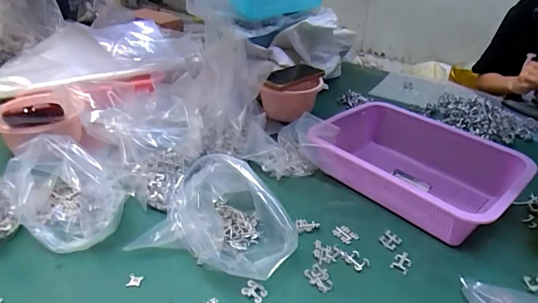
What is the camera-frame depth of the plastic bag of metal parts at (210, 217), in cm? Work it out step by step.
Opposite edges: (213, 153), (132, 250)
Actual size across the line of sight ~ 16.4 cm
Size in pixels = sqrt((213 - 132)**2 + (250 - 153)**2) = 126 px
Focal length ~ 380 px
Distance = focal length * actual size / size in pixels = 380 * 16.4 / 126 = 49.5 cm
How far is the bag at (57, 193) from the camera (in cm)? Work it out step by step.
Opposite edges: (19, 146), (110, 235)
Actual size across the line of sight ~ 17.1 cm
Size in pixels = sqrt((110 - 19)**2 + (235 - 146)**2) = 127 px
Distance = focal length * actual size / size in pixels = 380 * 17.1 / 127 = 51.2 cm
